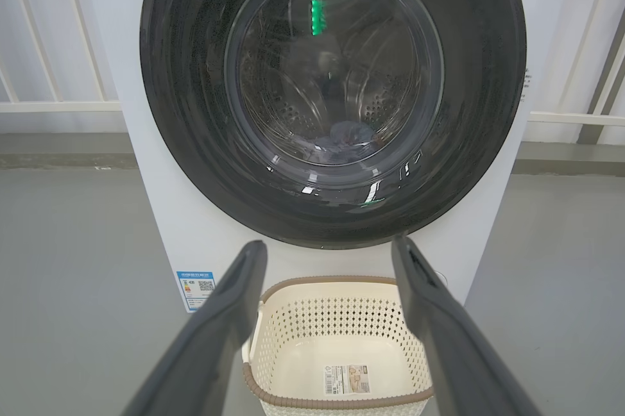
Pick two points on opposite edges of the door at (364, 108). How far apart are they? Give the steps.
Actual size ≈ 47.2 cm
Edge pixels: (151, 108), (517, 108)
Size in pixels = 517 - 151 = 366 px
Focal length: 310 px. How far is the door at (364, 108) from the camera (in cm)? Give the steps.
Distance from the camera = focal length · actual size / size in pixels = 310 · 47.2 / 366 = 40.0 cm
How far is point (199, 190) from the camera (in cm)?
46.2
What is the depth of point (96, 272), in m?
0.735
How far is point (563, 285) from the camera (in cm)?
75.2
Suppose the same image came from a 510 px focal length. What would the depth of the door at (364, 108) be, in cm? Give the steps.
Distance from the camera = focal length · actual size / size in pixels = 510 · 47.2 / 366 = 65.8 cm
